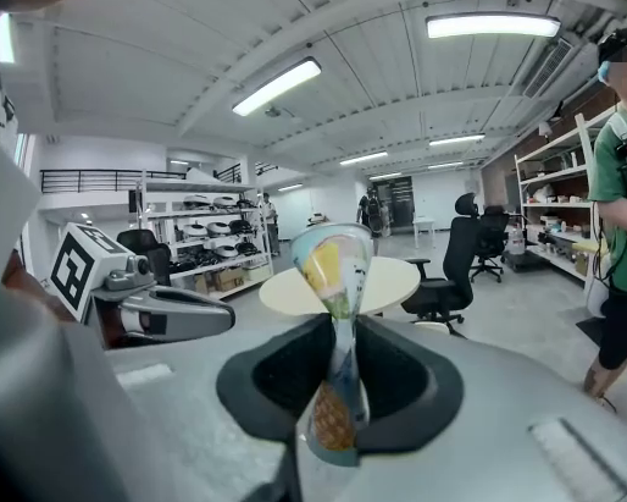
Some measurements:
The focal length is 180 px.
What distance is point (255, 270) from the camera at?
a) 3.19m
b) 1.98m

a

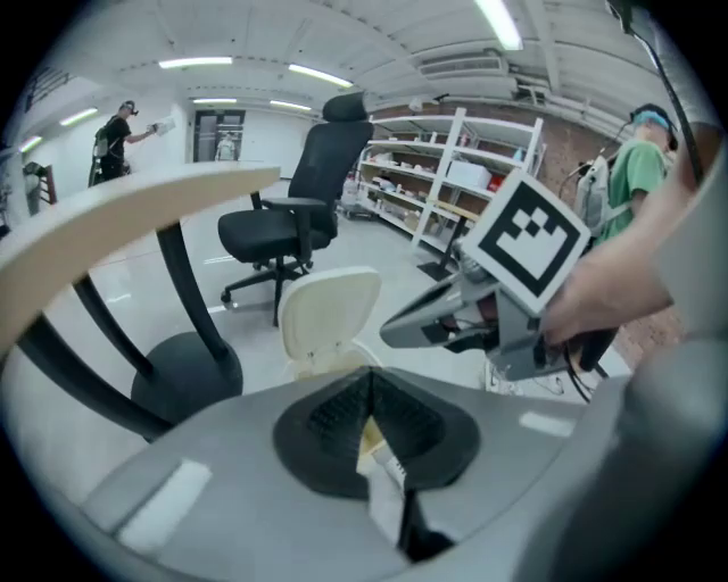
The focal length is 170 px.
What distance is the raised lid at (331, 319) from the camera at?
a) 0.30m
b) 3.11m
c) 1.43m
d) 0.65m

a

